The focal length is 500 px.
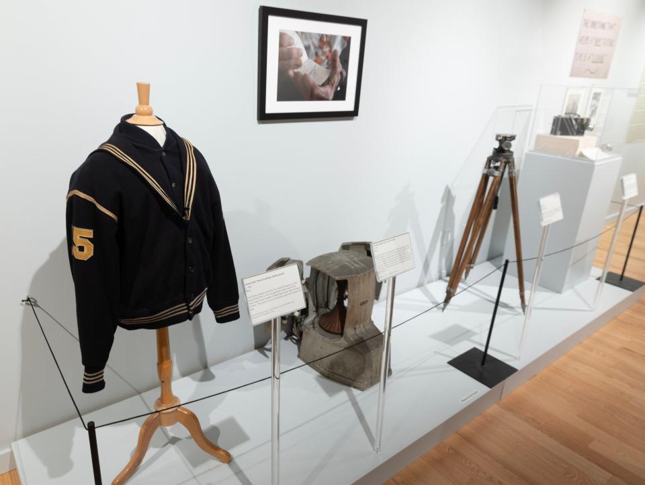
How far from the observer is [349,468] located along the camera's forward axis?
1955 mm

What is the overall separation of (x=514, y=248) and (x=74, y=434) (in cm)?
315

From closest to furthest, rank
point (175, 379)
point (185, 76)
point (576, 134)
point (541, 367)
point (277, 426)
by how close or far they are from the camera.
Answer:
point (277, 426) < point (185, 76) < point (175, 379) < point (541, 367) < point (576, 134)

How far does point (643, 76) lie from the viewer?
16.9 feet

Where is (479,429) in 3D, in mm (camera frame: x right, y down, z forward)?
(756, 902, 2408)

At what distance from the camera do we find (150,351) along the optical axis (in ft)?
7.48

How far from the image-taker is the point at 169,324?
1.66 m

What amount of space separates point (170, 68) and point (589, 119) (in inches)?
117

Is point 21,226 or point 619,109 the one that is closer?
point 21,226

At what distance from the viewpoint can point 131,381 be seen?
227cm

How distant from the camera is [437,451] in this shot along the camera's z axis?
7.37ft

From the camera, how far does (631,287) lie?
3828 millimetres

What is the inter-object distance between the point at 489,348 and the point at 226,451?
63.5 inches

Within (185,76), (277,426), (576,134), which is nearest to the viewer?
(277,426)

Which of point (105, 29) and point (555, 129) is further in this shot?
point (555, 129)

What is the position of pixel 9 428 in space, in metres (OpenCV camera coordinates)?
(-1.25, 0.74, 1.99)

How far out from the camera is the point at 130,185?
1.50 meters

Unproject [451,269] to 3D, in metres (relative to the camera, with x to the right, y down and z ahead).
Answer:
(0.98, 0.21, 3.79)

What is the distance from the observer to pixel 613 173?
3.51 m

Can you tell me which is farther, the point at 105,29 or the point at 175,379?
the point at 175,379

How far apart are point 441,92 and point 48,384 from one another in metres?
2.59

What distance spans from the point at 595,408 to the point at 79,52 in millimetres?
2862

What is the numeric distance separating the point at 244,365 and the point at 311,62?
152 cm
